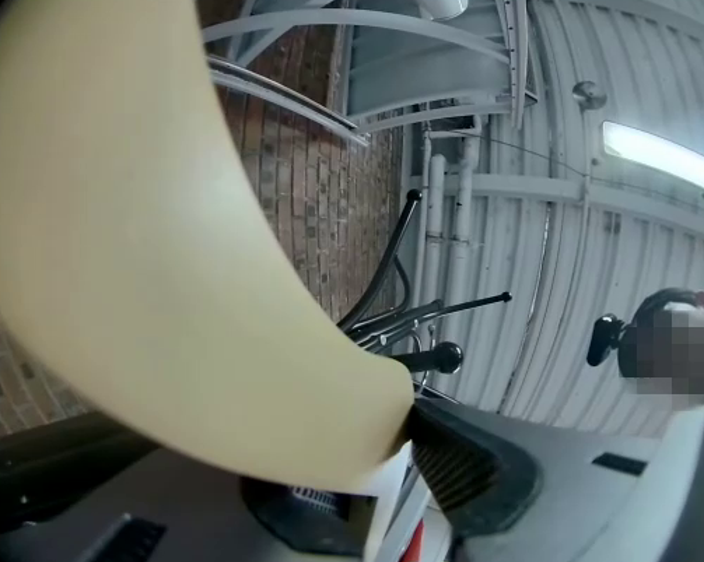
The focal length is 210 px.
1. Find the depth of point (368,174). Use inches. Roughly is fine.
41 inches
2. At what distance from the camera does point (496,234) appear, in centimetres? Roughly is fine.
131 centimetres
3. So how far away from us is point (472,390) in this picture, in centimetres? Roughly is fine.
157 centimetres
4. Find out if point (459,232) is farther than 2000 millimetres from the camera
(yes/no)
no
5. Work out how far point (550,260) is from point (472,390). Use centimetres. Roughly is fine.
130 centimetres
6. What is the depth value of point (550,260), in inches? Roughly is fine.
43 inches
